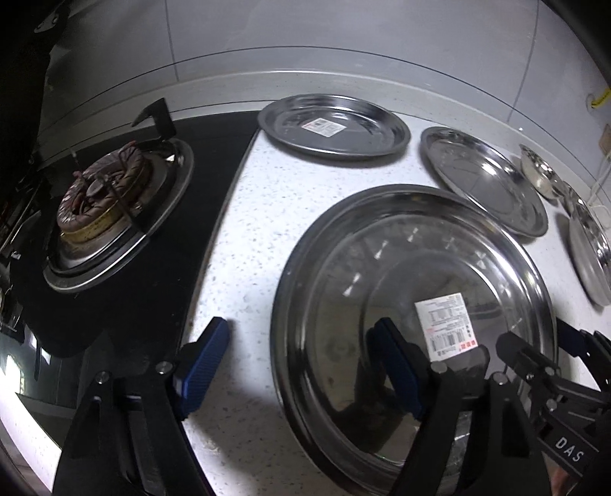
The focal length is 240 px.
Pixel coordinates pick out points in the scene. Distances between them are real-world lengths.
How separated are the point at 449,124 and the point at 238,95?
33.0 cm

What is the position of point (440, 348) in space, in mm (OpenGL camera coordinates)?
(77, -52, -106)

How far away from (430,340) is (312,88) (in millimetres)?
328

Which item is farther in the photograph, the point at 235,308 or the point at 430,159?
the point at 430,159

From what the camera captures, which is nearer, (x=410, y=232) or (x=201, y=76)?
(x=410, y=232)

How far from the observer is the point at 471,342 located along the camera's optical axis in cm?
10.6

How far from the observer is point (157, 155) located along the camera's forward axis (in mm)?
178

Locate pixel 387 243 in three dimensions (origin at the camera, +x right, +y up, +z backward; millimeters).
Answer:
(54, 7, -141)

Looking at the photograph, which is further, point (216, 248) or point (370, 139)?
point (370, 139)

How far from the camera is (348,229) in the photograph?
13.6 cm

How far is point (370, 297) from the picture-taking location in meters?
0.125

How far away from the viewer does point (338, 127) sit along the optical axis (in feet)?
0.764

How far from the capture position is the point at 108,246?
0.127 metres

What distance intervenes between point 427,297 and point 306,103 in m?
0.264

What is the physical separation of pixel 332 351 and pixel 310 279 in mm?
38

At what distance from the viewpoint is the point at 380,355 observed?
0.327 feet

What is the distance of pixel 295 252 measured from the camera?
115mm

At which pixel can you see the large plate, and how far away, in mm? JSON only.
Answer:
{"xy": [381, 268], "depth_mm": 134}
